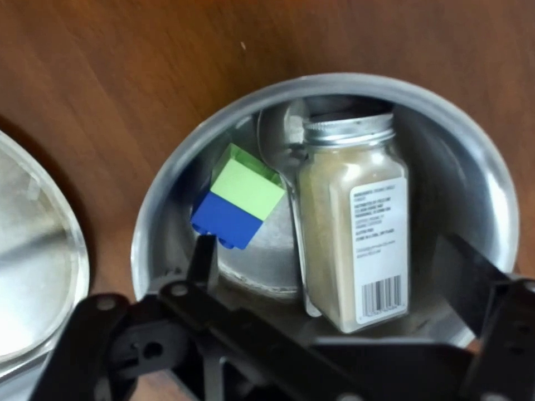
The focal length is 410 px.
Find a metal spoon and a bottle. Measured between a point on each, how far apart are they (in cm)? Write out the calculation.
Metal spoon: at (279, 131), depth ≈ 19.9 cm
Bottle: at (353, 192), depth ≈ 18.0 cm
Difference in the image plane ≈ 4.4 cm
Depth difference = 19.9 - 18.0 = 1.9 cm
Distance = √(difference in the image plane² + depth difference²) = √(4.4² + 1.9²) = 4.8 cm
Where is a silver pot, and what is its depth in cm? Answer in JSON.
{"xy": [465, 204], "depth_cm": 18.3}
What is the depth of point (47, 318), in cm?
25.8
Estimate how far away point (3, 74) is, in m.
0.206
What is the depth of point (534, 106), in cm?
22.9
